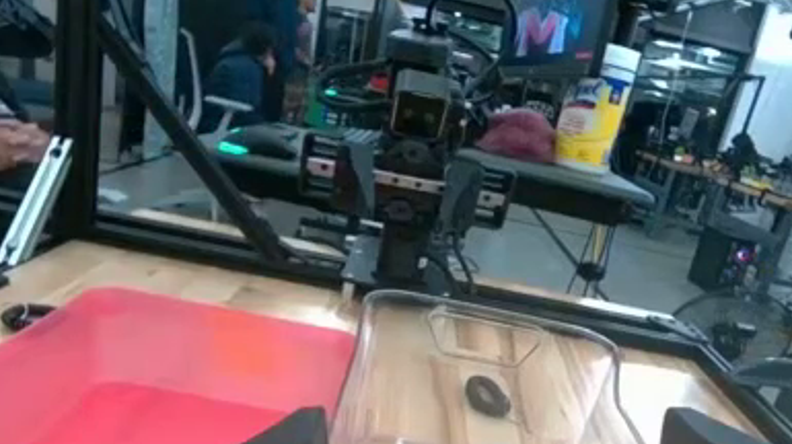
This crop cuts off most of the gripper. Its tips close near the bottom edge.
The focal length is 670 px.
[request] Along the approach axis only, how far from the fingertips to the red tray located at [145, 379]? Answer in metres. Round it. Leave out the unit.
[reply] 0.33
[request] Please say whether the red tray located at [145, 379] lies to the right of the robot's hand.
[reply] No
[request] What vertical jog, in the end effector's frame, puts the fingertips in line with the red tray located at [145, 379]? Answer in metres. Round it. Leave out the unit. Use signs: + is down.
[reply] 0.15
